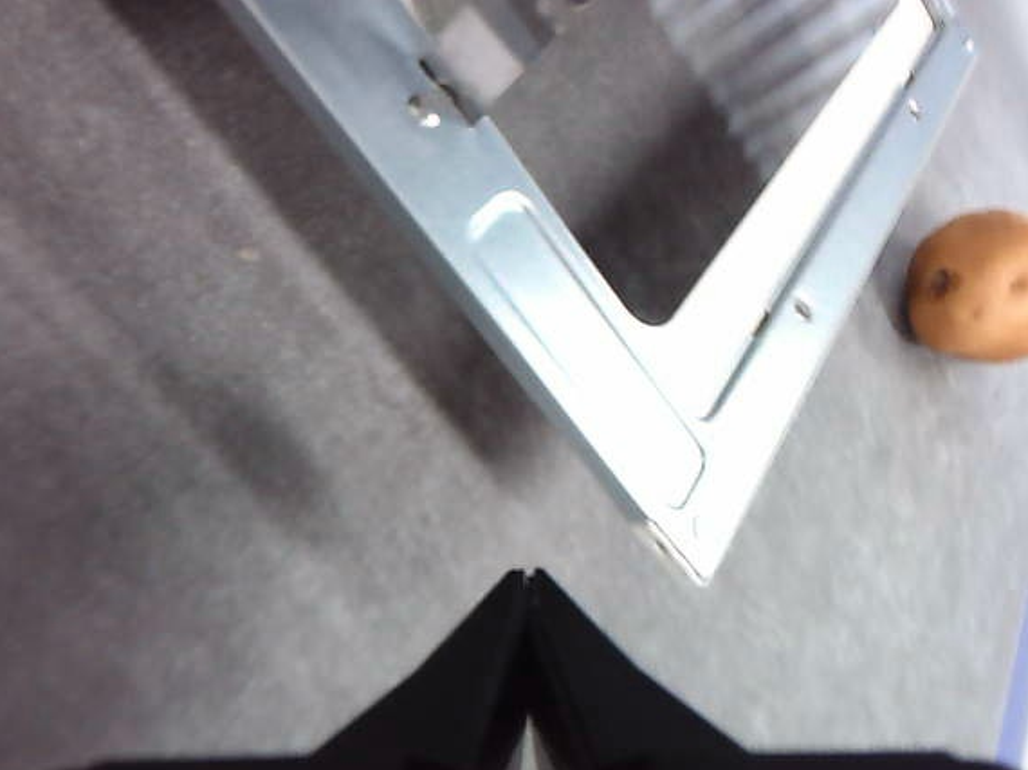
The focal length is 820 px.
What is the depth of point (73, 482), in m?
0.140
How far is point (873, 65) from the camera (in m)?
0.275
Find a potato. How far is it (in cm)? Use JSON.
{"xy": [994, 284], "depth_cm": 32.2}
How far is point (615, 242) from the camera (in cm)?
24.2
